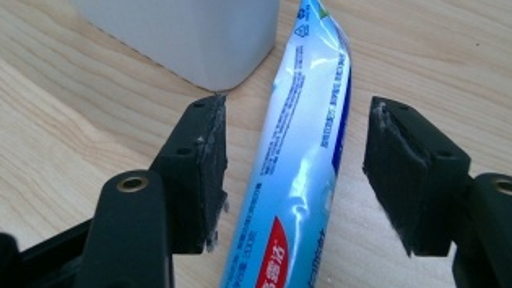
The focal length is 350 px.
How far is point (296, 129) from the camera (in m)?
0.17
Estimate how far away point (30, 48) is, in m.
0.24
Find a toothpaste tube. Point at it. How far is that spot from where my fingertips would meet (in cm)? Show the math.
Where the fingertips would meet: pixel (295, 132), depth ≈ 11.2 cm
Toothpaste tube: pixel (273, 256), depth ≈ 13.8 cm
Forward = object depth − fingertip depth = 13.8 − 11.2 = 2.6 cm
Right of the fingertips ≈ -0.6 cm
Down from the fingertips ≈ 5.0 cm
Total distance = √(forward² + right² + down²) = √(2.6² + (-0.6)² + 5.0²) = 5.7 cm
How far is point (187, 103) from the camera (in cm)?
21.7
